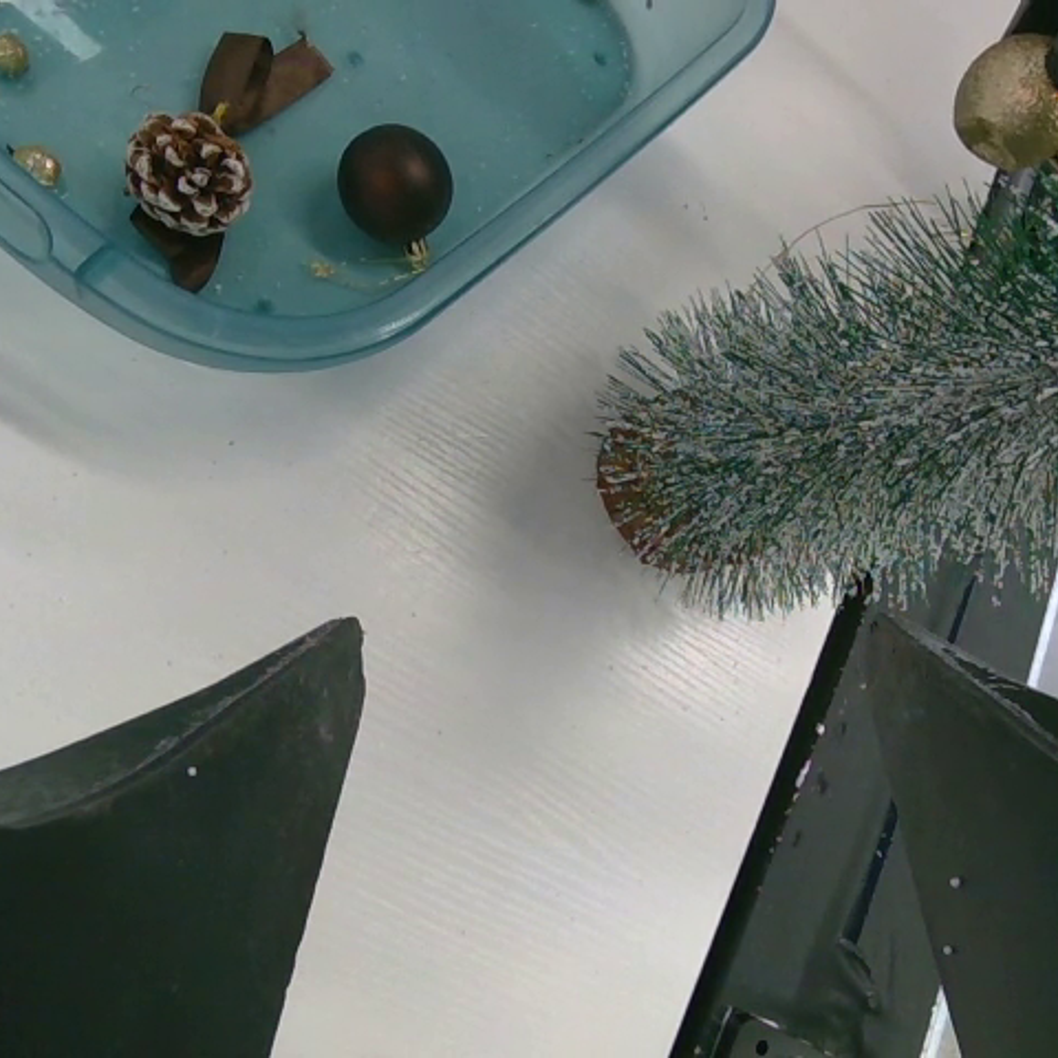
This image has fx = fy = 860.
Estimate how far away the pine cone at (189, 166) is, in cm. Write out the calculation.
True size ≈ 4.3 cm
Edge pixels: (189, 113), (189, 232)
Apparent size = 232 - 113 = 119 px
Depth = focal length * true size / apparent size = 860 * 4.3 / 119 = 31.1 cm
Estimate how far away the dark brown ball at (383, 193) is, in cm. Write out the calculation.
True size ≈ 4.7 cm
Edge pixels: (355, 223), (434, 143)
Apparent size = sqrt((434 - 355)^2 + (223 - 143)^2) = 112 px
Depth = focal length * true size / apparent size = 860 * 4.7 / 112 = 36.1 cm
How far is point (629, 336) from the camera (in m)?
0.430
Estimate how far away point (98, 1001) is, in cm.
7.5
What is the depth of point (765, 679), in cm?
42.3
